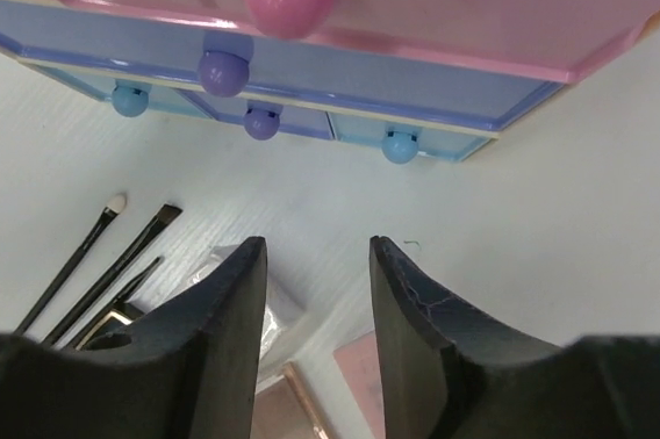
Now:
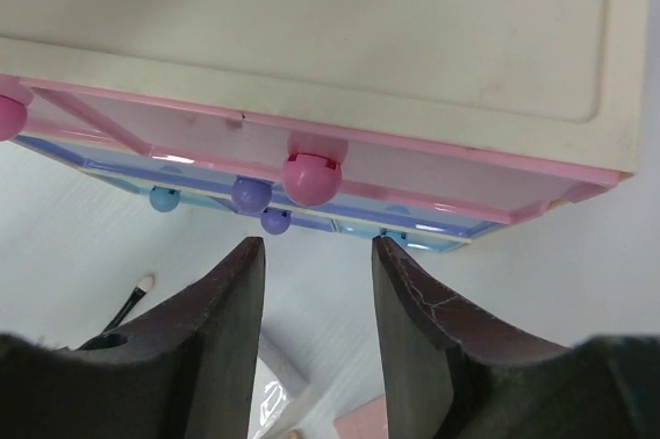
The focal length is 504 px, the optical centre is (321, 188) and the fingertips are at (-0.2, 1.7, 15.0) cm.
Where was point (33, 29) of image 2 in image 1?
out of view
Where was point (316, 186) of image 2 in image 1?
[295, 5]
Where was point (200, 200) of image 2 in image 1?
[173, 104]
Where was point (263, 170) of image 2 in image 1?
[232, 18]
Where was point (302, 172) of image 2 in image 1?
out of view
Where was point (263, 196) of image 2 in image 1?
[238, 75]
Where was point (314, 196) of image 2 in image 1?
[293, 23]
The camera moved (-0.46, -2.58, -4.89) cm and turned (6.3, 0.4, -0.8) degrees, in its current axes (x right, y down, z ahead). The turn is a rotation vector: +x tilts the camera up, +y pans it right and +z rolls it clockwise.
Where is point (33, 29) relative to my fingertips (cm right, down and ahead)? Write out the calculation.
Same point in image 1: out of view, so can't triangulate
Depth by eye: about 13.0 cm
Right of the camera = (x - centre x) * depth / focal length = (33 - 321) * 13.0 / 504 = -7.4 cm
Down from the camera = (y - centre y) * depth / focal length = (29 - 188) * 13.0 / 504 = -4.1 cm
Offset = (right, down, depth) - fingertips = (-7.4, -4.1, 13.0) - (-0.2, 1.7, 15.0) = (-7.2, -5.8, -2.0) cm
Between the fingers? no
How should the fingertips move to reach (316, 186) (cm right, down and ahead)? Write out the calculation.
Same point in image 1: (295, 5)
Lens distortion: small
With the camera's turn undone = (295, 5) rotated by (-6.3, -0.4, 0.8) degrees = (294, 65)
Parallax in y = 65 - 186 = -121 px
Pixels from centre = 65 - 188 = -123 px
Depth = (focal length * move down - pixels from centre * move ahead) / parallax = (504 * (-2.58) - (-123) * (-4.89)) / (-121) = (-1300.32 - 601.47) / (-121) = -1901.79 / (-121) = 15.7 cm
Right of the camera = (x - centre x) * depth / focal length = (316 - 321) * 15.7 / 504 = -0.2 cm
Down from the camera = (y - centre y) * depth / focal length = (186 - 188) * 15.7 / 504 = -0.1 cm
Offset = (right, down, depth) - fingertips = (-0.2, -0.1, 15.7) - (-0.2, 1.7, 15.0) = (0.0, -1.8, 0.7) cm
Between the fingers? no
